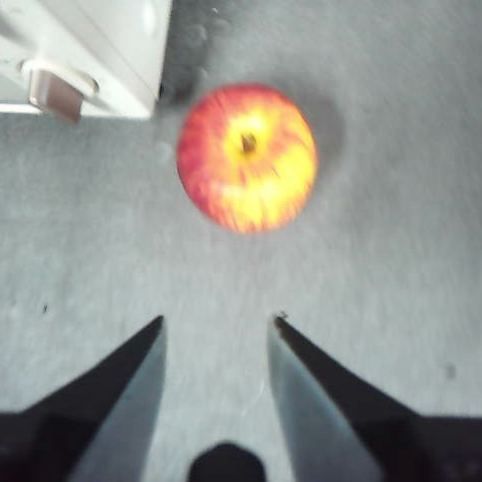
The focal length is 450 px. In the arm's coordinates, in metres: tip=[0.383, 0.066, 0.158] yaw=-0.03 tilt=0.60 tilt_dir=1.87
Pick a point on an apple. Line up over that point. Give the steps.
Apple: pixel (247, 160)
Going straight down, the gripper lands at: (269, 328)
Gap right in the picture ≈ -0.004 m
Gap up in the picture ≈ 0.082 m
Picture right, in the arm's axes = (cos(yaw), sin(yaw)) = (cos(-0.03), sin(-0.03)) = (1.000, -0.030)
Picture up, in the arm's axes = (-sin(yaw), cos(yaw)) = (0.030, 1.000)
Move = gap right × picture right + gap up × picture up = -0.004 × (1.000, -0.030) + 0.082 × (0.030, 1.000) = (-0.002, 0.082) m
Target = tip + move = (0.383, 0.066) + (-0.002, 0.082) = (0.381, 0.148) m
Distance to move = √((-0.002)² + 0.082²) = 0.082 m
Lined up already (within 0.02 m)? 0.082 ≥ 0.02, so no
